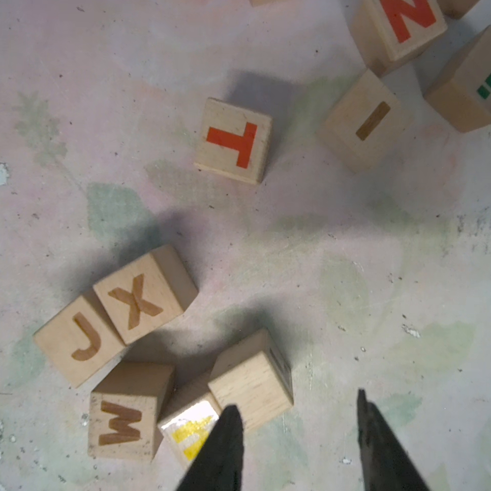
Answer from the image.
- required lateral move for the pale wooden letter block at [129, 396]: Left.
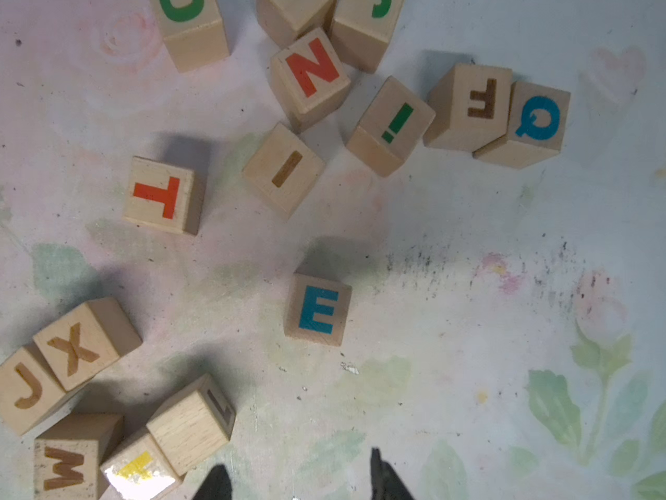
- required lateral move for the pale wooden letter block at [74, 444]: Left.
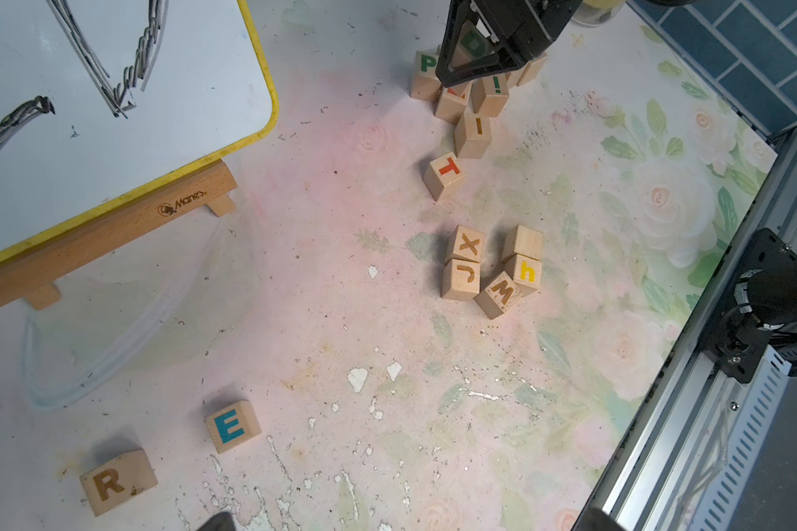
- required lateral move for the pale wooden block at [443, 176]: Right.
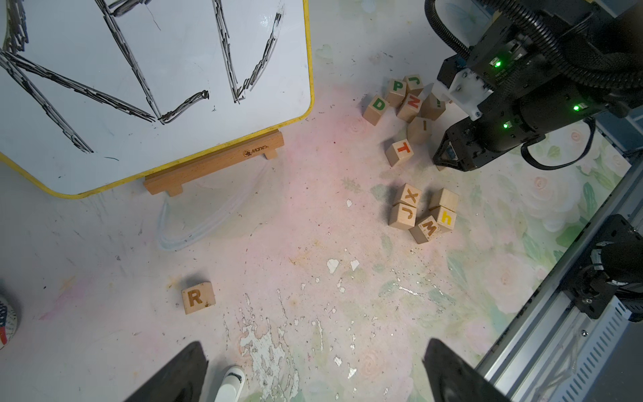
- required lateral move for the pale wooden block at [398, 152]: Right.
